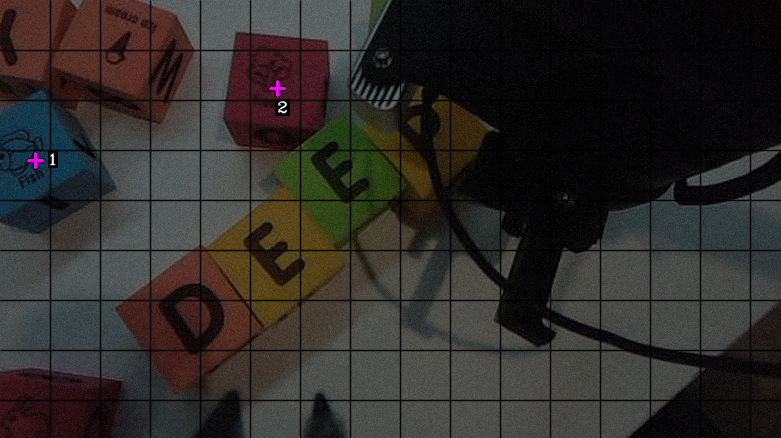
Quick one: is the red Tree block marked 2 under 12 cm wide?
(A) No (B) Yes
(B)
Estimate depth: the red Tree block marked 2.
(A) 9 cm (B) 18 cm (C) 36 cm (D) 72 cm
(C)
